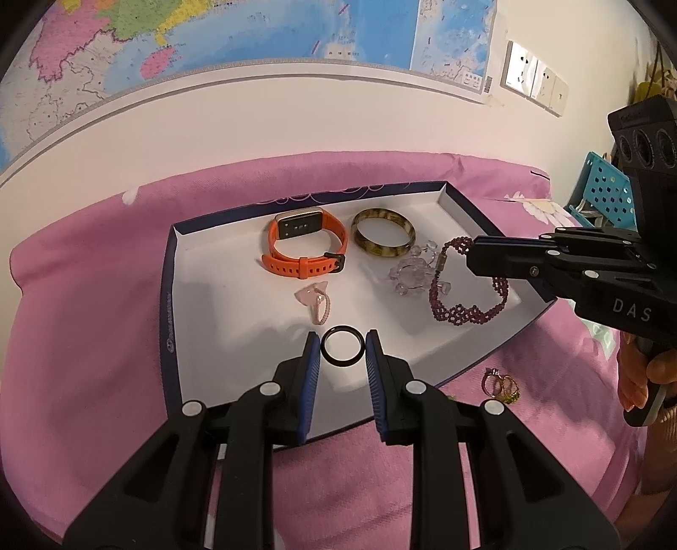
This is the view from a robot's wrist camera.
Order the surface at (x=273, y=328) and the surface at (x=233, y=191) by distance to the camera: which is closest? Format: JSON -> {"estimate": "surface at (x=273, y=328)"}
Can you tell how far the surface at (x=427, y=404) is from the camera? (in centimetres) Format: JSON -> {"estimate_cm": 6.8}
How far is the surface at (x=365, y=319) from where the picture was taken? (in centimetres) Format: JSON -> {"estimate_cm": 18.1}
